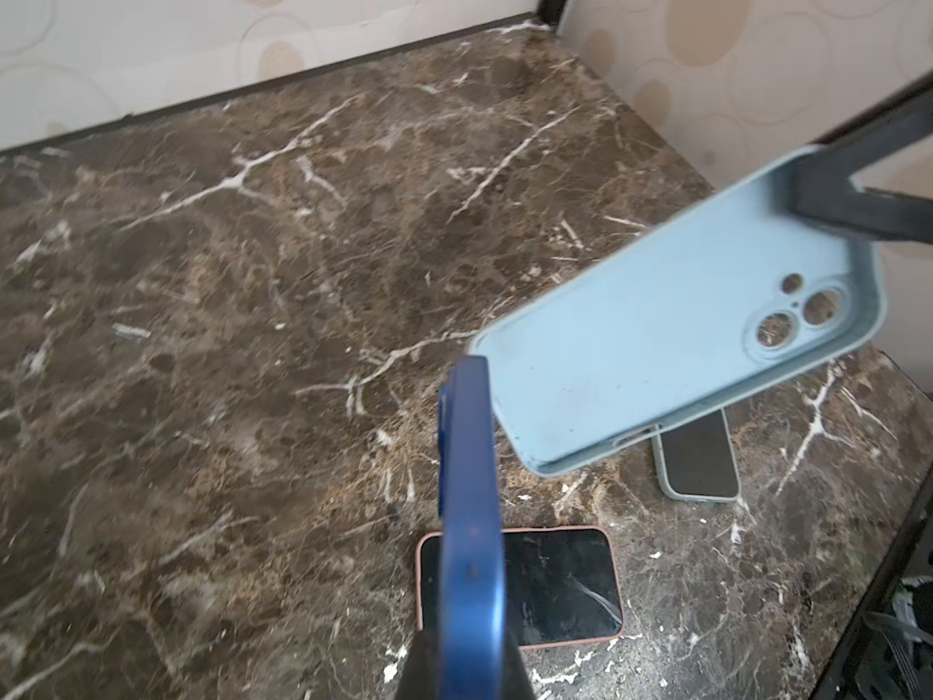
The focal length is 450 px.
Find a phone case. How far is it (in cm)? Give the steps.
Pixel: (632, 352)
Edge pixels: (636, 240), (724, 406)
Size in the image = sqrt((724 - 636)^2 + (406 - 240)^2) = 188 px
Actual size: about 7.7 cm
Distance from the camera = focal length * actual size / size in the image = 450 * 7.7 / 188 = 18.4 cm
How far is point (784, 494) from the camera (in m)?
0.406
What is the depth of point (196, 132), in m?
0.424
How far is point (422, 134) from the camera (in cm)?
49.0
